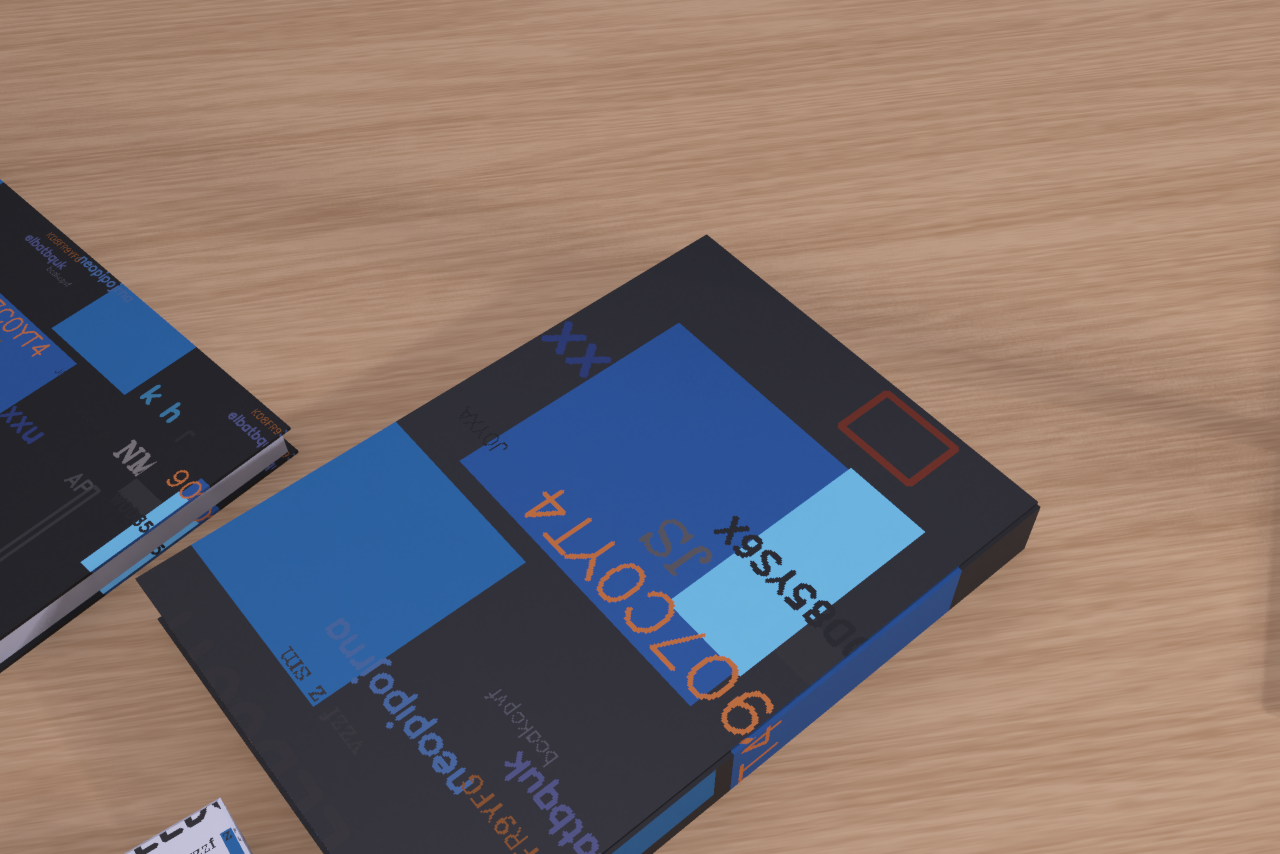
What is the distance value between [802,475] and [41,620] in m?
0.180

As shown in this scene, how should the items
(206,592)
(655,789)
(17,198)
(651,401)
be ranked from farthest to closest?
(17,198), (651,401), (206,592), (655,789)

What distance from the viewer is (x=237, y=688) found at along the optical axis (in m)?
0.293

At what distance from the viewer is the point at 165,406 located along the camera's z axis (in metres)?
0.351

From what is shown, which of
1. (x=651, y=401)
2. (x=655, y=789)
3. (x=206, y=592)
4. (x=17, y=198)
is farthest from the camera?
(x=17, y=198)

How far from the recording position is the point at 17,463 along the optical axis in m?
0.340

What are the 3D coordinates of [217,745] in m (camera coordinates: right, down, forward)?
(-0.093, 0.070, 0.305)

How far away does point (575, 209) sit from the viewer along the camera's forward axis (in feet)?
1.348

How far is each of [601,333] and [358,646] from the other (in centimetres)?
10.4

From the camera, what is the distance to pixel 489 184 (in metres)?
0.418

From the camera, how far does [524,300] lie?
15.28 inches

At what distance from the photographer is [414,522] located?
0.319 metres

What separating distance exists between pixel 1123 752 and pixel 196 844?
0.643 ft

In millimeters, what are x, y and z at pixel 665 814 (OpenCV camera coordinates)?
(5, 78, 279)

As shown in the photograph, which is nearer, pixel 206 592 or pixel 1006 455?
pixel 206 592

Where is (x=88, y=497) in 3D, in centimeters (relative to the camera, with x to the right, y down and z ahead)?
(-13.3, 1.7, 33.4)

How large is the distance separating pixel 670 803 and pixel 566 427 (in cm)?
9.9

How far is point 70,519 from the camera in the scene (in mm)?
330

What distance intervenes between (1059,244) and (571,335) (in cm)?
15.0

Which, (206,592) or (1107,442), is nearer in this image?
(206,592)

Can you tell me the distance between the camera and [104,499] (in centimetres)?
33.3

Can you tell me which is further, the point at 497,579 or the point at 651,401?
the point at 651,401
